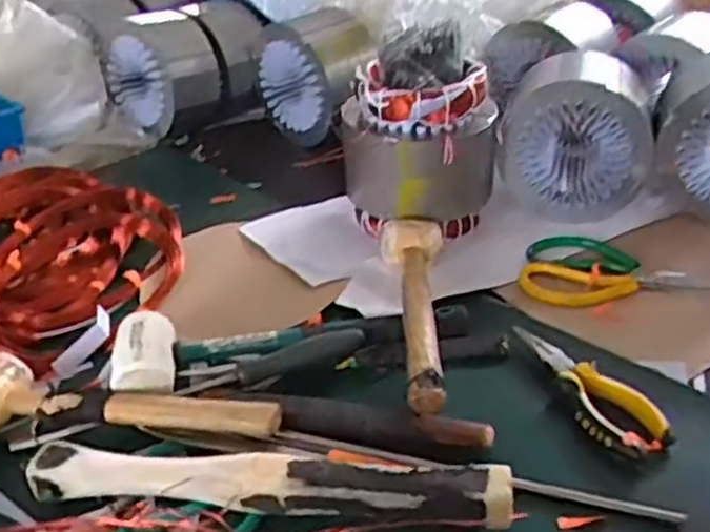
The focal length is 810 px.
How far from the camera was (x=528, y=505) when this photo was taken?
0.520 metres

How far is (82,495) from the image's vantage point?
565 millimetres

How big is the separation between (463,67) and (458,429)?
38.4 centimetres

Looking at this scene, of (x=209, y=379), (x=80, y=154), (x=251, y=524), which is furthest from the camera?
(x=80, y=154)

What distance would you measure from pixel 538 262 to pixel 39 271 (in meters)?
0.503

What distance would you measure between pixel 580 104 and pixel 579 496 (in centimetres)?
41.1

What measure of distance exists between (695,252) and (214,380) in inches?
19.61

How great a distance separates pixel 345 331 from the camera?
67.0 cm

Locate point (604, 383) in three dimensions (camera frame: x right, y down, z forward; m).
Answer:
(0.191, 0.090, 0.615)

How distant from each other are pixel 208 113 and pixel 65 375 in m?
0.492

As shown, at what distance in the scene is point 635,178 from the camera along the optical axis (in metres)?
0.834

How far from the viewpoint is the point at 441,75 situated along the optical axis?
792mm

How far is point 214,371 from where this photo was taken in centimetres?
68.1

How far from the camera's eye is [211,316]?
762mm

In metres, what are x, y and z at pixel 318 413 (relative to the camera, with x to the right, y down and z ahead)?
(-0.027, 0.110, 0.606)

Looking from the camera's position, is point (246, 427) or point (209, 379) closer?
point (246, 427)

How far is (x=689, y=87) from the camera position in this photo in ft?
2.764

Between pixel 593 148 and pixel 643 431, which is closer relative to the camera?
pixel 643 431

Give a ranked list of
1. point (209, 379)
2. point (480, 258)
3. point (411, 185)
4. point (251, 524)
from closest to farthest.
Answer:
point (251, 524) → point (209, 379) → point (411, 185) → point (480, 258)

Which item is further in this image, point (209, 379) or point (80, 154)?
point (80, 154)

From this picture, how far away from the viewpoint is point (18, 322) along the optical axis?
743 mm

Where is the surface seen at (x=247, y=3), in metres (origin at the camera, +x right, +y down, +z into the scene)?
(-0.142, -0.348, 1.087)

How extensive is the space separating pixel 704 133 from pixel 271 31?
54.7 cm
